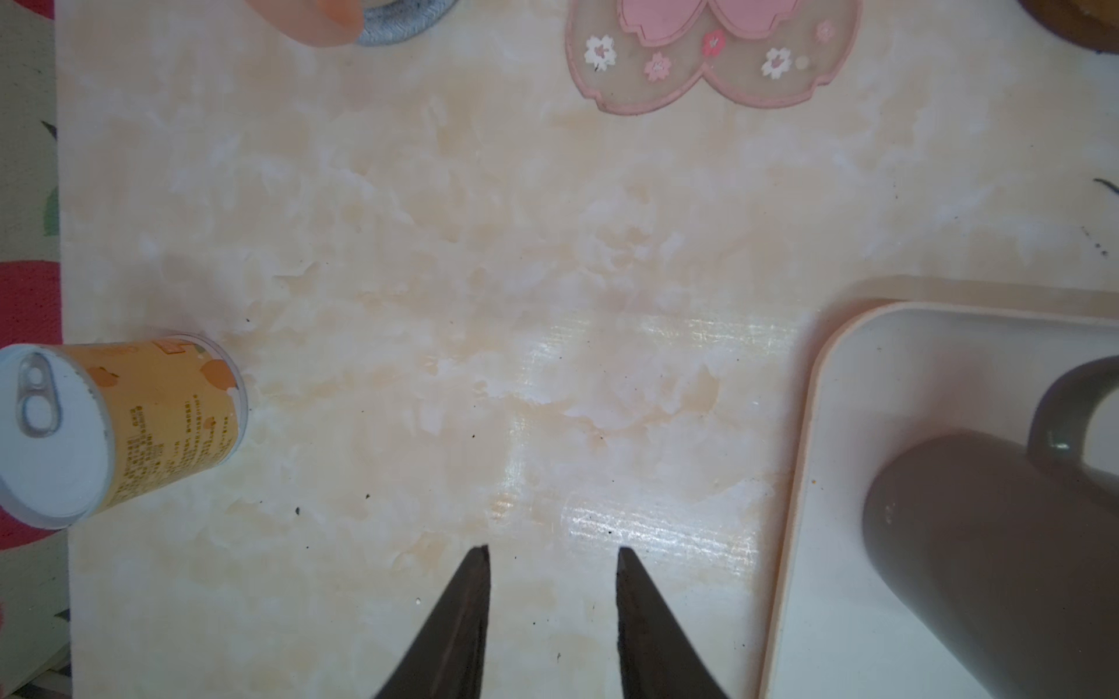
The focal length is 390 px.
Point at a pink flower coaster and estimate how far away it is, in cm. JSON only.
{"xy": [709, 53], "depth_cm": 16.8}
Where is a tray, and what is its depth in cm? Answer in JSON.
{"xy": [849, 484], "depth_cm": 17.2}
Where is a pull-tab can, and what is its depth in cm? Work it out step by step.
Pixel: (120, 423)
Edge pixels: (116, 343), (126, 500)
Span in pixels = √((126 − 116)² + (500 − 343)²) = 157 px
Real span ≈ 6.6 cm
Distance = focal length × real span / span in pixels = 390 × 6.6 / 157 = 16.4 cm
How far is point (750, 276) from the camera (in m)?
0.174
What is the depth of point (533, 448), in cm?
19.5
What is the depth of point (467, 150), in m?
0.188
